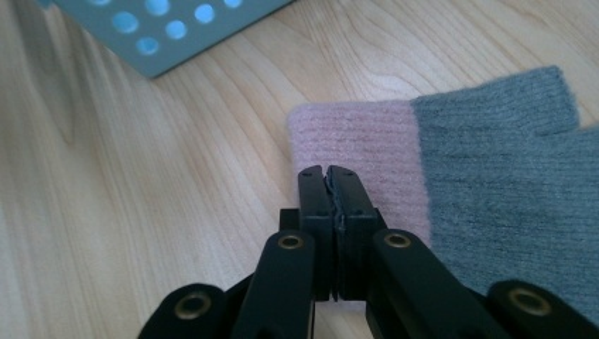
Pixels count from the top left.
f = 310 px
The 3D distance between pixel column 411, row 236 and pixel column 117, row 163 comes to 14.3cm.
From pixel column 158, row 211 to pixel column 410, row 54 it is 14.1cm.
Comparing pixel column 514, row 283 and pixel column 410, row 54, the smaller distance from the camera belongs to pixel column 514, row 283.
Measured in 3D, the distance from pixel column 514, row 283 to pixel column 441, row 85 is 10.7cm.
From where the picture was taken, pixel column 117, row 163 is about 15.2cm away.
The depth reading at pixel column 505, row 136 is 13.2cm.
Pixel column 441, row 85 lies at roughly 14.2cm from the camera.
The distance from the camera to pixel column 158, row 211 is 14.2cm.
